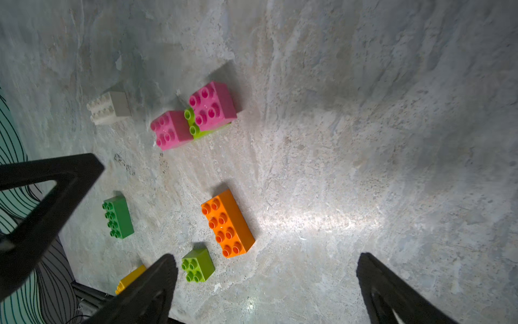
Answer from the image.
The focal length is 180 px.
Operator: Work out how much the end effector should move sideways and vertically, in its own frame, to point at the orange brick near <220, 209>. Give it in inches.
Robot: Go 1.9 inches left and 1.7 inches down.
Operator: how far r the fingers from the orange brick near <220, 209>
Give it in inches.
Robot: Around 4.4 inches, I'd say.
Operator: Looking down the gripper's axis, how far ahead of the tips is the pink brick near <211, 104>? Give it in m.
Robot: It's 0.101 meters.
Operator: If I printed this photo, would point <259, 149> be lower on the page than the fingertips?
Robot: No.
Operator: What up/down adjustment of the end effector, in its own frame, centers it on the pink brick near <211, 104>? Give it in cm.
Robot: Go 5.7 centimeters up.
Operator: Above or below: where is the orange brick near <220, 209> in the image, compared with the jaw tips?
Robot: In the image, the orange brick near <220, 209> is above the jaw tips.
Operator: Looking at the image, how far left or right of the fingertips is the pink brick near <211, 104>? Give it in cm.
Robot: It comes to 4.7 centimeters left.
